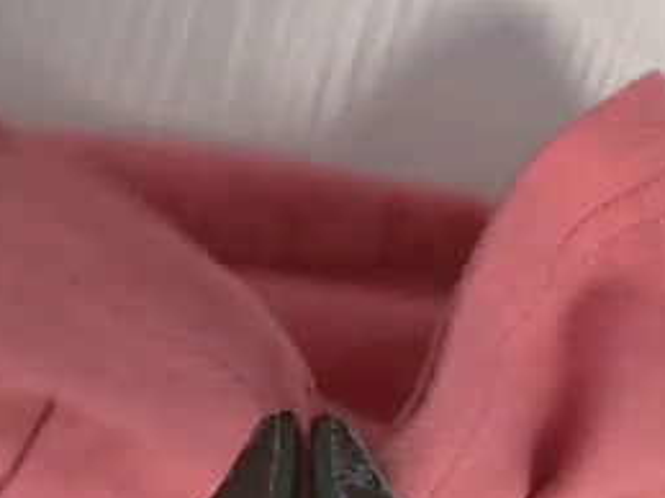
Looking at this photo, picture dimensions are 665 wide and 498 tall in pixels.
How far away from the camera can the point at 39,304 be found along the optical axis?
185 millimetres

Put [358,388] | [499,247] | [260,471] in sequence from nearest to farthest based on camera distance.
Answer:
1. [260,471]
2. [499,247]
3. [358,388]

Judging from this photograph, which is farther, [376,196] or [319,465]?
[376,196]

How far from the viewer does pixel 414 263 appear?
218 millimetres

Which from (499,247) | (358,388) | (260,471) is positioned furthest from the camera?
(358,388)

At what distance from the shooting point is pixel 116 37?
201 millimetres

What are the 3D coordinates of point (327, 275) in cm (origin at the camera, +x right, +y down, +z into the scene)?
(-0.2, 0.6, 21.7)

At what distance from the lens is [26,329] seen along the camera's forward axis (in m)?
0.19

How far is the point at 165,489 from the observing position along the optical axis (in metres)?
0.22

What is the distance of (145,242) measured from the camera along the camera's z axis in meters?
0.18

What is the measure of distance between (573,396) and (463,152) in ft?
0.18

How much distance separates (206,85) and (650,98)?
0.09 meters

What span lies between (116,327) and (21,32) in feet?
0.20

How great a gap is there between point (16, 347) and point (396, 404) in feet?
0.26

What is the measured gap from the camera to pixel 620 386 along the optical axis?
19.7 centimetres

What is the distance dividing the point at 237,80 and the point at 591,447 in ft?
0.34

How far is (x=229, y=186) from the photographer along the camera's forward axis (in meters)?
0.21

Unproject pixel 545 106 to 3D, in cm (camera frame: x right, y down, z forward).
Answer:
(4.4, -2.9, 21.4)

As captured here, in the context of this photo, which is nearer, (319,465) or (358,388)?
(319,465)

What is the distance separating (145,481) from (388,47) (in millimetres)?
106

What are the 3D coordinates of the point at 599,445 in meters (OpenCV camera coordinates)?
(0.053, 0.039, 0.201)

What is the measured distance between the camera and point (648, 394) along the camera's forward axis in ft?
0.65
